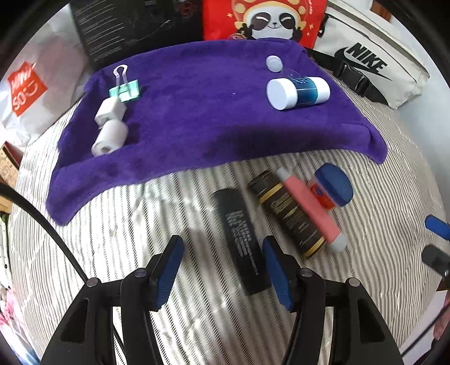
If the white charger were knocked straight sideways toward the farther of the photo's left and right edges, which edge would it head for, left or right? -> right
If the picture were rotated 270 degrees clockwise, would the black-and-gold tube seen at (x=287, y=213) appear below or above the green binder clip? -> above
After a left-right mirror of this image, would the pink tube seen at (x=309, y=208) sit in the left or right half? -> left
Would the left-right distance between the green binder clip and the black-and-gold tube seen at (x=287, y=213) start shrinking if the green binder clip rolled toward the left of the picture? -> no
Suppose a half-photo thumbnail must exclude the white roll. Which half, left or right, should it show? -> right
Pulled directly away from the camera, would the small white cap seen at (x=274, y=63) lead the way ahead of the white roll? -> yes
